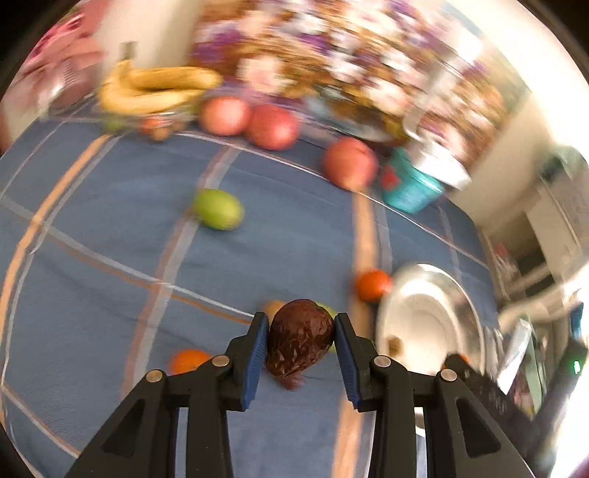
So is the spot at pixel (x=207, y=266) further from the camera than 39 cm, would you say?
Nope
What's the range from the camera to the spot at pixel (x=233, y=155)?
27.7 cm
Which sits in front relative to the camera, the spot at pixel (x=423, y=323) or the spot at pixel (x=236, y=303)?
The spot at pixel (x=236, y=303)
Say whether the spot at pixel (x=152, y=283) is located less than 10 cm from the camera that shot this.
Nope
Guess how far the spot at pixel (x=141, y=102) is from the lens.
19.4 cm
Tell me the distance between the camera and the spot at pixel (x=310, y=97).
29.4 cm
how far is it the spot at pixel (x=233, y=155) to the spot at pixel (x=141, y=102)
16.5 cm
